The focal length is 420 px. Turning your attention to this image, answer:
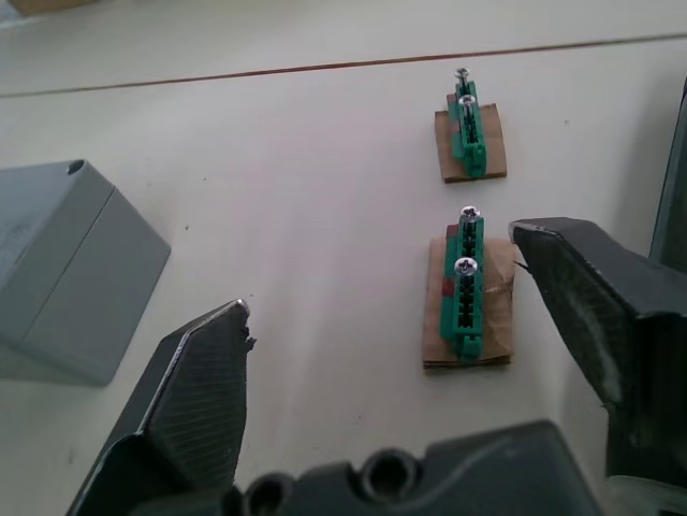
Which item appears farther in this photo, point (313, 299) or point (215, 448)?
point (313, 299)

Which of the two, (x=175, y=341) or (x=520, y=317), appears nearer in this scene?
(x=175, y=341)

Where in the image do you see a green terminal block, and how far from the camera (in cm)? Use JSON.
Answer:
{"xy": [467, 306], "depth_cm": 12.3}

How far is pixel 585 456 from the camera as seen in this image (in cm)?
10.6

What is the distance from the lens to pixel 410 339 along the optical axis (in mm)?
129

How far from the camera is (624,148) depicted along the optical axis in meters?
0.165

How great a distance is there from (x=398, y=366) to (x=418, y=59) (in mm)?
166

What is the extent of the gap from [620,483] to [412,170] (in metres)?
0.120

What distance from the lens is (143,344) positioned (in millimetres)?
164

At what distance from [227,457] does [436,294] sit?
0.079m

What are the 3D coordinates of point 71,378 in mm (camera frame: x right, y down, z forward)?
(-99, 45, 150)

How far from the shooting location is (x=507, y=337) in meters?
0.123

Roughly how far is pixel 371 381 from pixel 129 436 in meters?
0.074

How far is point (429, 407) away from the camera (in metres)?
0.118

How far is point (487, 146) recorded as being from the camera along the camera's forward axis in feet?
0.560

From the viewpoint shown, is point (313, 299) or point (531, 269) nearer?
point (531, 269)

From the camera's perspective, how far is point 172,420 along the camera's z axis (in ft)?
0.222

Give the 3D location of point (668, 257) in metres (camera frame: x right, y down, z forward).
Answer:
(0.092, 0.001, 0.117)
